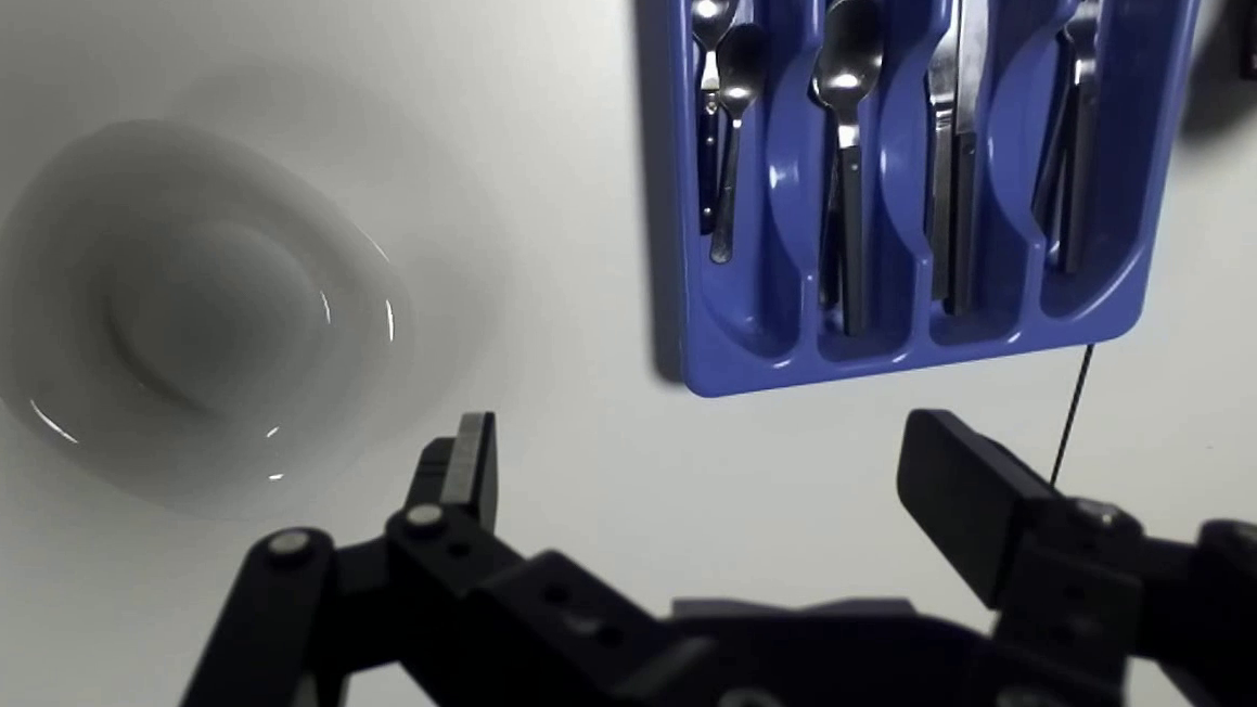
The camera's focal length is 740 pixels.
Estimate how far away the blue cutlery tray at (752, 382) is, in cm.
42.0
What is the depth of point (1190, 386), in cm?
53.7
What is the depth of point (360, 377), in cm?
45.2
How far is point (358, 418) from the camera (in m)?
0.46
